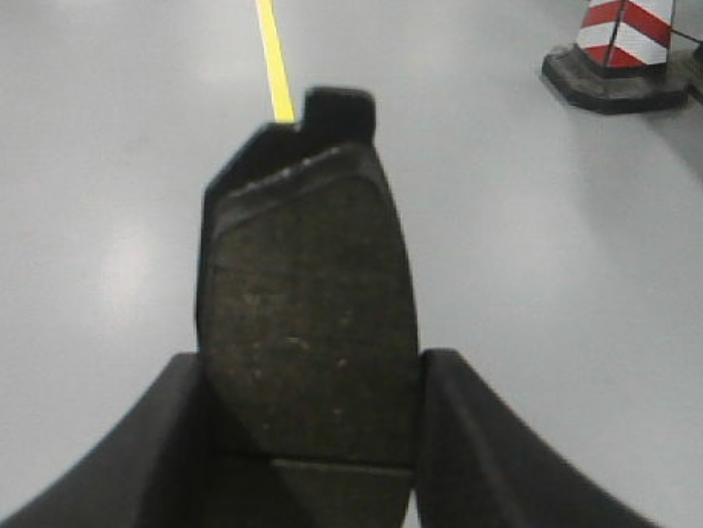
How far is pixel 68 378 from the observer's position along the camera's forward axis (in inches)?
55.16

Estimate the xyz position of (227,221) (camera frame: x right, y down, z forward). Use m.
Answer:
(-0.021, -0.007, 0.125)

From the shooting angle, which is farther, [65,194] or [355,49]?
[355,49]

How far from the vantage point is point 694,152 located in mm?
2050

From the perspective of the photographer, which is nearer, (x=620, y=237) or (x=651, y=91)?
(x=620, y=237)

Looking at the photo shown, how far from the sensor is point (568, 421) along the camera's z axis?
4.482ft

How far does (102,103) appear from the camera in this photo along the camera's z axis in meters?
2.193

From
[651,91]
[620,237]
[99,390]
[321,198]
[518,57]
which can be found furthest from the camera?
[518,57]

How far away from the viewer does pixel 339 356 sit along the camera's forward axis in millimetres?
130

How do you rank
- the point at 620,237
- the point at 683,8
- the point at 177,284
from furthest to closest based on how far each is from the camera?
the point at 683,8 → the point at 620,237 → the point at 177,284

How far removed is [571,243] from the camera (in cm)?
174.1

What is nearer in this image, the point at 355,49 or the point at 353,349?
the point at 353,349

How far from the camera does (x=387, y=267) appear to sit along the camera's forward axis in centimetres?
12.8

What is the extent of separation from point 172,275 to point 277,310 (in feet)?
5.032

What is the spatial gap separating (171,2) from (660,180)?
6.094 feet

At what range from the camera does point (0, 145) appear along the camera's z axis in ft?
6.621

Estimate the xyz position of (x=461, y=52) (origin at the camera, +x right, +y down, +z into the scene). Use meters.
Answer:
(0.364, -0.700, 2.488)

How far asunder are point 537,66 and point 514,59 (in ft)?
0.286

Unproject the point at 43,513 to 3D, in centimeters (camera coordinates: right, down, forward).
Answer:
(-3.4, 2.8, 8.5)

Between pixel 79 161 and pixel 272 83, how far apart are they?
64.7 centimetres

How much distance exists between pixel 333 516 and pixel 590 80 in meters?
2.277

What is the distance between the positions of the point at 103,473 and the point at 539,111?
223.6 cm

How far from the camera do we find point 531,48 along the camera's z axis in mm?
2527
